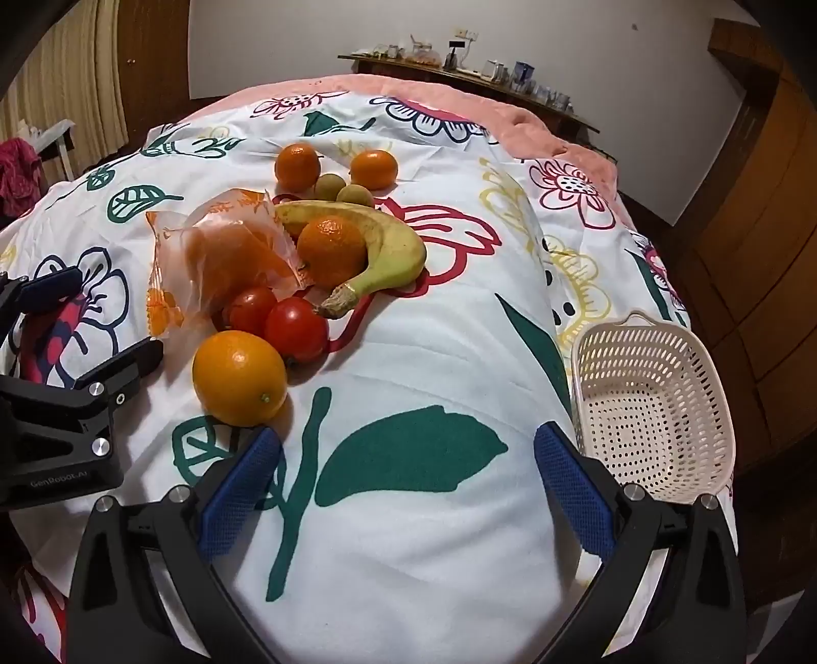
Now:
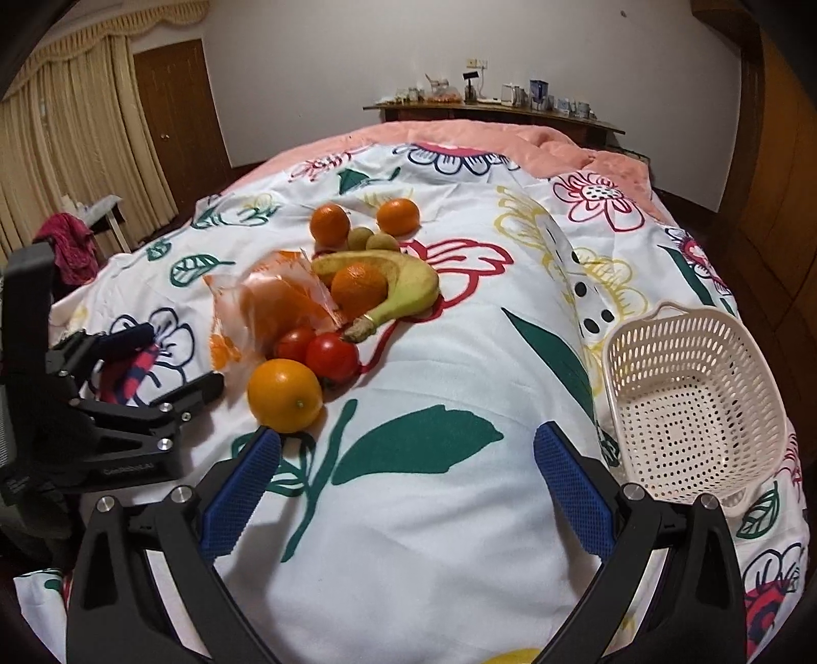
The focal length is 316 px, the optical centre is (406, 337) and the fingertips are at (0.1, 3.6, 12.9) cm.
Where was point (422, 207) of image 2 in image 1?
[401, 163]
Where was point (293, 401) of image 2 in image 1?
[257, 394]
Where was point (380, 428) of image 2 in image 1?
[366, 429]
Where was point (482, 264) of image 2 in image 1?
[470, 240]
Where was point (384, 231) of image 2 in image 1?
[357, 183]
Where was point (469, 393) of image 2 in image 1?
[467, 392]
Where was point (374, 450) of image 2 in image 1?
[363, 460]
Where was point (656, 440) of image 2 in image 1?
[607, 440]
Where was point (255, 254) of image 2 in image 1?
[208, 190]
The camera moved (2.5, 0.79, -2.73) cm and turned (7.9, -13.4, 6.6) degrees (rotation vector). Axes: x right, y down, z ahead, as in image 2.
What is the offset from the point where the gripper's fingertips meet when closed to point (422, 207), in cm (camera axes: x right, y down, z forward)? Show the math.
In image 1: (401, 163)
Lens distortion: too large to triangulate
Depth by eye: about 31.2 cm
Right of the camera: about 1.7 cm
Down from the camera: about -13.7 cm
Offset = (right, down, depth) - fingertips = (1.7, -13.7, 31.2) - (0.1, 3.6, 12.9) = (1.6, -17.3, 18.3) cm
Between the fingers? no
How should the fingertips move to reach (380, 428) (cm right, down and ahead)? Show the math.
In image 1: (366, 429)
Lens distortion: small
Corrected for the turn = (366, 429) rotated by (-7.9, 13.4, -6.6) degrees = (454, 479)
Shift in x = 454 - 380 = 74 px
Pixels from centre = 454 - 406 = 48 px
Depth = (focal length * move right - pixels from centre * move ahead) / shift = (316 * 2.5 - 48 * (-2.73)) / 74 = (790 - (-131.04)) / 74 = 921.04 / 74 = 12.4 cm
Right of the camera: about -1.1 cm
Down from the camera: about 3.7 cm
Offset = (right, down, depth) - fingertips = (-1.1, 3.7, 12.4) - (0.1, 3.6, 12.9) = (-1.2, 0.1, -0.5) cm
Between the fingers? yes
